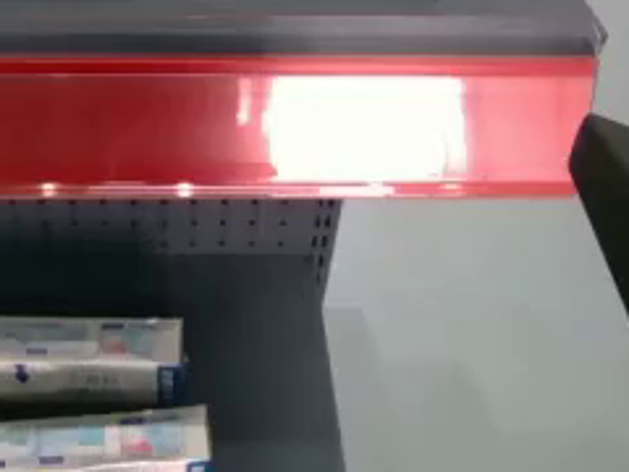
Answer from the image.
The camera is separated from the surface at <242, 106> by 0.301 m.
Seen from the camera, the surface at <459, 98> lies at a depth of 0.314 m.
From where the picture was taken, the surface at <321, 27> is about 0.298 m away.
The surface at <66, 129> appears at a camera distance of 0.290 m.
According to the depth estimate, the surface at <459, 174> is 0.324 m from the camera.
